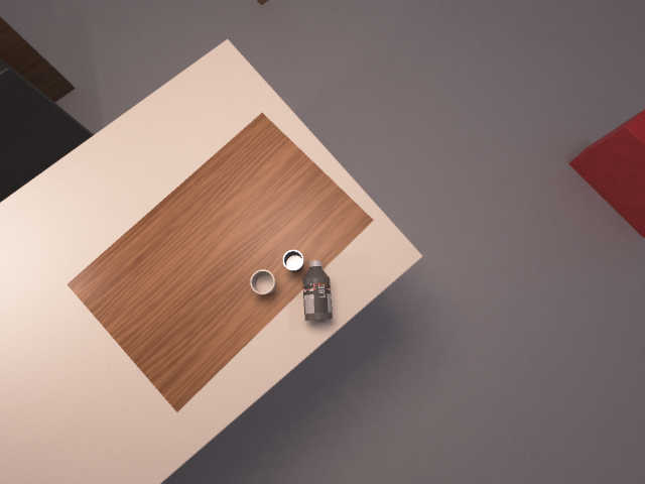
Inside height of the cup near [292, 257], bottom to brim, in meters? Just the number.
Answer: 0.06
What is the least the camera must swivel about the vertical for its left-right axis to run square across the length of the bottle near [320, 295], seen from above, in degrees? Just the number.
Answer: 3
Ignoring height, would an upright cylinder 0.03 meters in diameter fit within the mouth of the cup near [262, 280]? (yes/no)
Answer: Yes.
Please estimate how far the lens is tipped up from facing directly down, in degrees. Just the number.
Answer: 11
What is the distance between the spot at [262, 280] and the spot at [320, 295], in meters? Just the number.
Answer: 0.16
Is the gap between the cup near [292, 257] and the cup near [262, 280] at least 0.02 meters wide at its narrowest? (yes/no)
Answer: Yes.
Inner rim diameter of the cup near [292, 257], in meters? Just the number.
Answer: 0.04
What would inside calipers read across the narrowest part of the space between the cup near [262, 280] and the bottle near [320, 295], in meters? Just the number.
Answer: 0.06
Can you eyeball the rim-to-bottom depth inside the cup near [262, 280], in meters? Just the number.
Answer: 0.05
